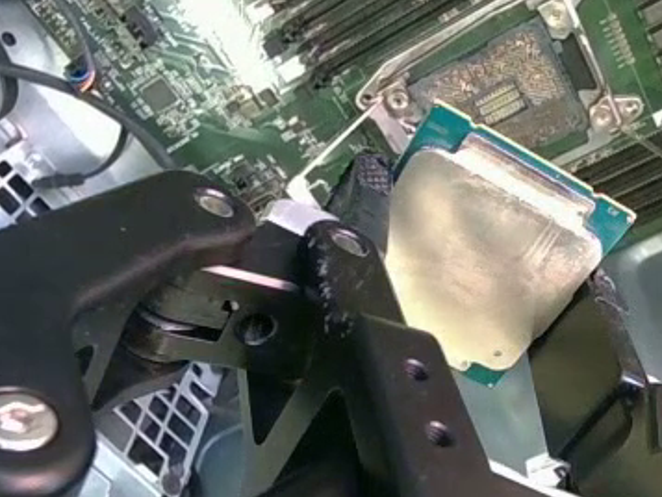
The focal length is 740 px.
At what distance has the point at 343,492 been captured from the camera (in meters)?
0.074

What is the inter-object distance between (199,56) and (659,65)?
0.603 feet

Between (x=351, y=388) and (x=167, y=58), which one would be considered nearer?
(x=351, y=388)

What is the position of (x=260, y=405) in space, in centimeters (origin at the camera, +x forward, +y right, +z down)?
(11.2, -1.0, 2.4)

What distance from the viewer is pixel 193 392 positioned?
389 millimetres

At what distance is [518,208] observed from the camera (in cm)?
13.0

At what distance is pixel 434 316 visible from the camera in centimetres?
14.0

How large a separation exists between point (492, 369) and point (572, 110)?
0.182m

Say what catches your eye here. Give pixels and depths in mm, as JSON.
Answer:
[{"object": "flat square silvery-beige cpu", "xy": [486, 253], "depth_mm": 134}]

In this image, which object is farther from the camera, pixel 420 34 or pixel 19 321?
pixel 420 34

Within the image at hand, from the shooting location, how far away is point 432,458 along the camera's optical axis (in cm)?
7.3

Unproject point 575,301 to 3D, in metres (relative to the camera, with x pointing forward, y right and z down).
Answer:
(0.137, 0.047, 0.010)

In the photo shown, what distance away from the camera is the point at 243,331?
4.41 inches

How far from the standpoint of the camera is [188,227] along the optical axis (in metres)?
0.100

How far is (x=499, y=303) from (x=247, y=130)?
0.207 m

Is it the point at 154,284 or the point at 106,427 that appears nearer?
the point at 154,284

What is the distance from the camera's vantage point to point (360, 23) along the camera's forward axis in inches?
11.36
